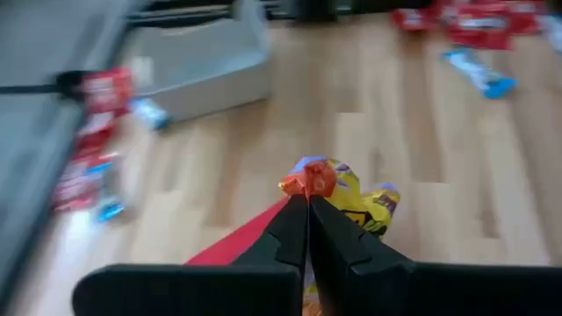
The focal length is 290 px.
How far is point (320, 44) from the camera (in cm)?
47.2
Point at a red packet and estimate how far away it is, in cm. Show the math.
Position in the image: (479, 30)
Edge pixels: (450, 26), (507, 26)
Span in the image = 507 - 450 = 57 px
Physical span ≈ 7.8 cm
Depth = focal length · physical span / span in the image = 290 · 7.8 / 57 = 39.7 cm
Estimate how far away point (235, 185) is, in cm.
39.1
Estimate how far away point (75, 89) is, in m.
0.501
